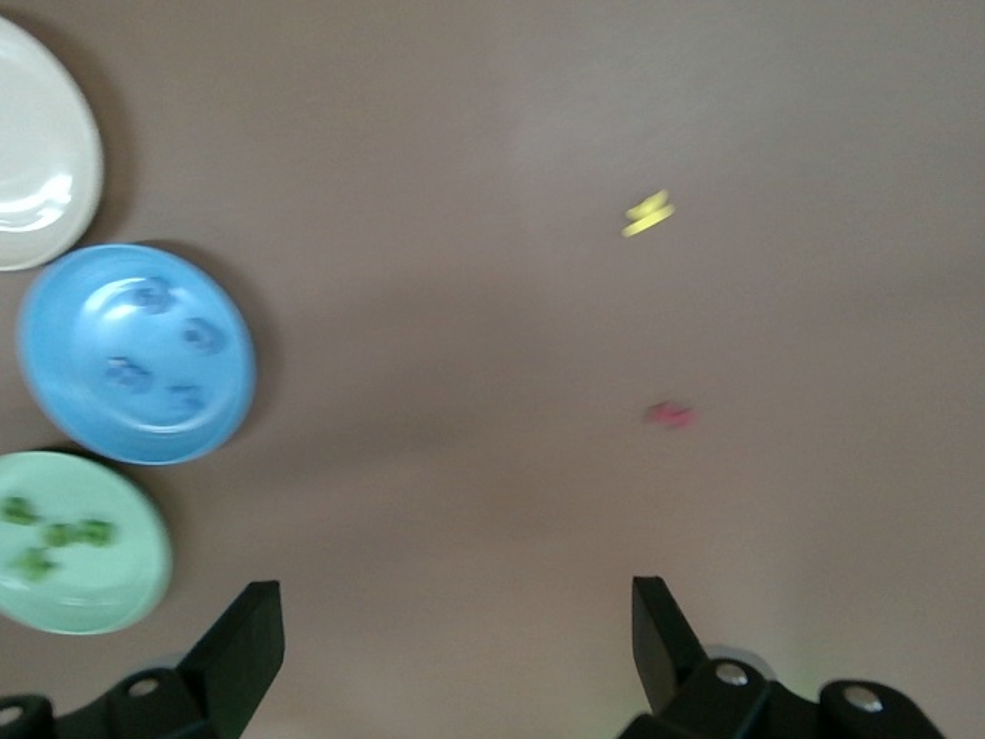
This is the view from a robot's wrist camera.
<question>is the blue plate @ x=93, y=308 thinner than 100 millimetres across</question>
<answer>No.</answer>
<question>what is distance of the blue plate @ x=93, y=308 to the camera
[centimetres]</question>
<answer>Around 52.4 centimetres.</answer>
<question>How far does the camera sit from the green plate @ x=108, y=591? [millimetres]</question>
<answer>Around 592 millimetres.</answer>
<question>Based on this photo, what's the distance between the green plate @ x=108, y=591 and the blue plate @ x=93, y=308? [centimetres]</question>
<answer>Around 28.7 centimetres.</answer>
